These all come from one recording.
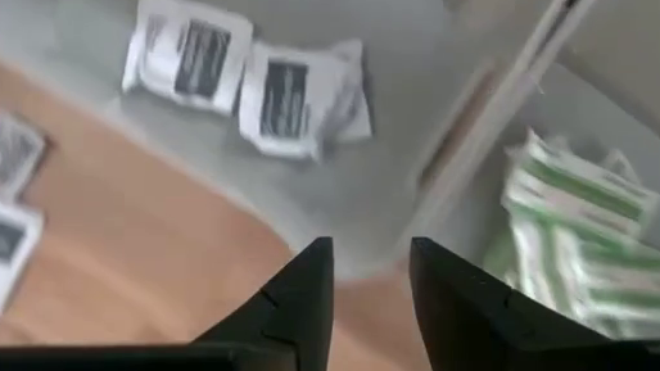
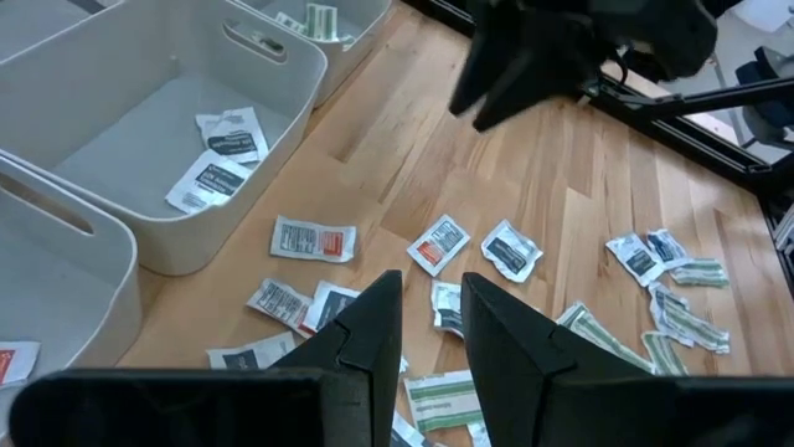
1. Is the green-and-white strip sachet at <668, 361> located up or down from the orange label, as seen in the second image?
down
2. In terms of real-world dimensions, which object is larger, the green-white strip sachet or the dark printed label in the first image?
the green-white strip sachet
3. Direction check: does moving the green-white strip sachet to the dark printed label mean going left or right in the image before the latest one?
left
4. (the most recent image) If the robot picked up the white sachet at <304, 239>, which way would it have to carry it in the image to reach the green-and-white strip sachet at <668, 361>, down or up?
down
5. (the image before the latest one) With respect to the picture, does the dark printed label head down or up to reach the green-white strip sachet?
down
